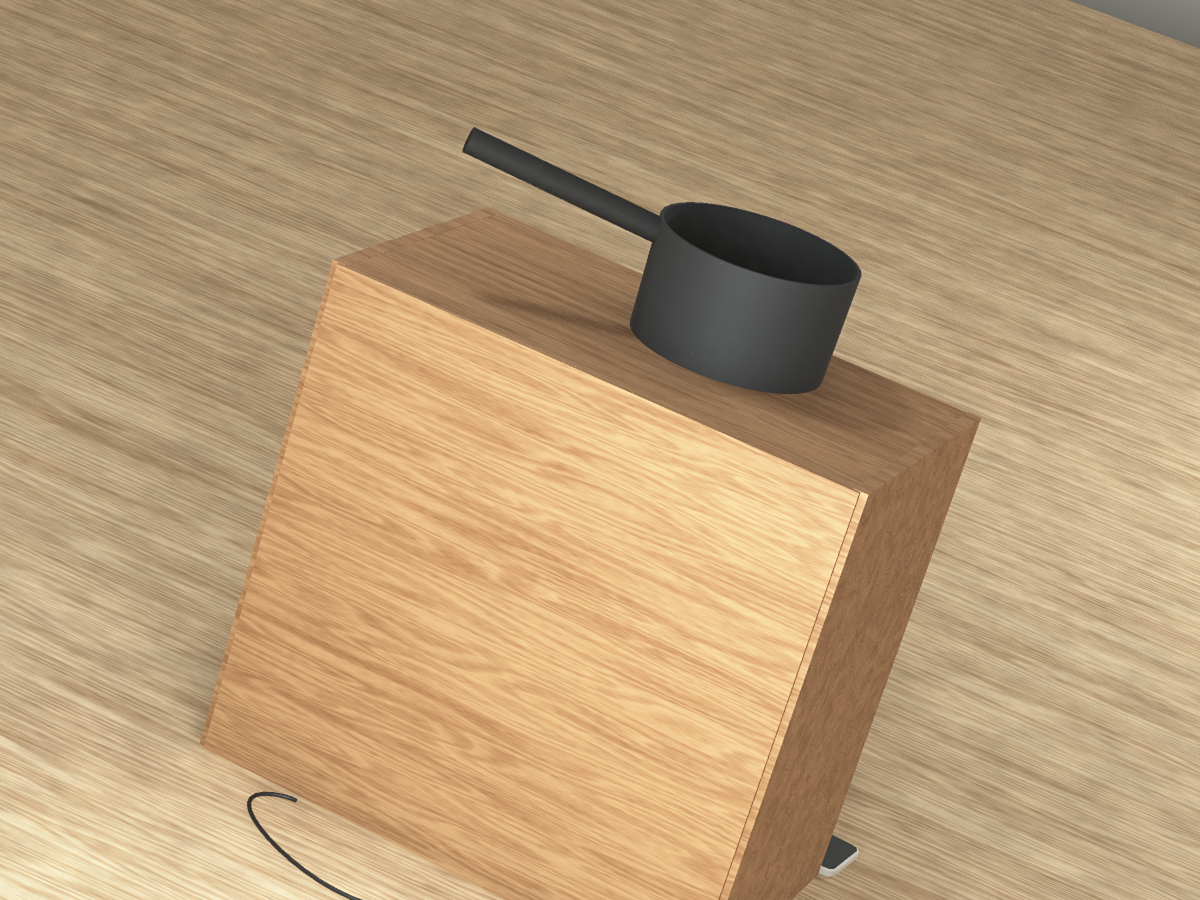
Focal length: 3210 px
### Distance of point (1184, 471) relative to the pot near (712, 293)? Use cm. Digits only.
177

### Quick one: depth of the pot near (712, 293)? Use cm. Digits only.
252

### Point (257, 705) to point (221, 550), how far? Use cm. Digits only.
43

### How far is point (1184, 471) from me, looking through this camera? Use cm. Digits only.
415

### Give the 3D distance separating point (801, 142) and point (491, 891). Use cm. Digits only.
273

